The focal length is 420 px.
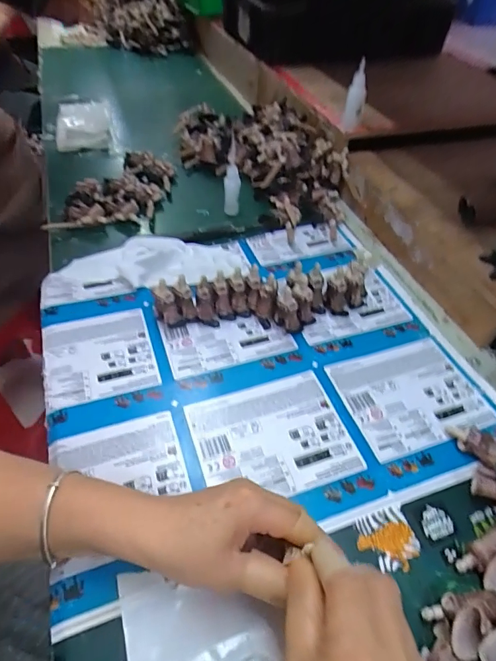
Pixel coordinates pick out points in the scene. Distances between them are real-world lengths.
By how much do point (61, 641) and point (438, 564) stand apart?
267mm

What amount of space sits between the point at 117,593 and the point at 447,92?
98.2 cm

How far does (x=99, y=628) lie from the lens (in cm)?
27.6

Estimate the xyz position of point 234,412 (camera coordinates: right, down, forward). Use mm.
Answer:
(-13, 76, 392)

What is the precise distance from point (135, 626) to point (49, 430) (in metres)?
0.173

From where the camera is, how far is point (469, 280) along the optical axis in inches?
17.93

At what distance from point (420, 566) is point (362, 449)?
0.315 ft

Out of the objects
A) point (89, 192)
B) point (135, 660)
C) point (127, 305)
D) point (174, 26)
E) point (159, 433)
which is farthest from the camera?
point (174, 26)

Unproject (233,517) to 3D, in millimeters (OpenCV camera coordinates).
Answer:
(-9, 117, 261)

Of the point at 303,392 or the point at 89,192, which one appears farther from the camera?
the point at 89,192

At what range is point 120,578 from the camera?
0.294m

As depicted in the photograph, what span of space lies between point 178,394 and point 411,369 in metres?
0.239

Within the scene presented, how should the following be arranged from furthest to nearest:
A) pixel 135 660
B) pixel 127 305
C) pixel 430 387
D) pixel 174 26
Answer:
pixel 174 26
pixel 127 305
pixel 430 387
pixel 135 660

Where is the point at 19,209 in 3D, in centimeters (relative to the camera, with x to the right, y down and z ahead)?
(-41.2, -21.9, 75.4)

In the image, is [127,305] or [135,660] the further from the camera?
[127,305]

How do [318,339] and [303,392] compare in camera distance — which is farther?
[318,339]

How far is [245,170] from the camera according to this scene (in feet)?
2.196

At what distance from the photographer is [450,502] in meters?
0.343

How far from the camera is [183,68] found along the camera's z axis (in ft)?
3.384

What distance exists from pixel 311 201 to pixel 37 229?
52.6 centimetres

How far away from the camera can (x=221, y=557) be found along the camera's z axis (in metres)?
0.252

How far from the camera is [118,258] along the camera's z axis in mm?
508

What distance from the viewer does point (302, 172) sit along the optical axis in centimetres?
60.7
